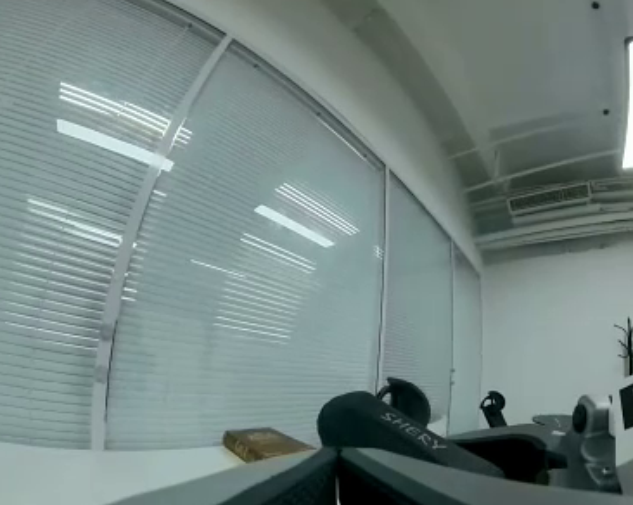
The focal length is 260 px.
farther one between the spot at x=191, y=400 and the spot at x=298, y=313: The spot at x=298, y=313.
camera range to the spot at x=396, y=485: 5.6cm.
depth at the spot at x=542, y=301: 260.1cm.
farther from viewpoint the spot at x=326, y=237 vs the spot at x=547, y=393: The spot at x=547, y=393.
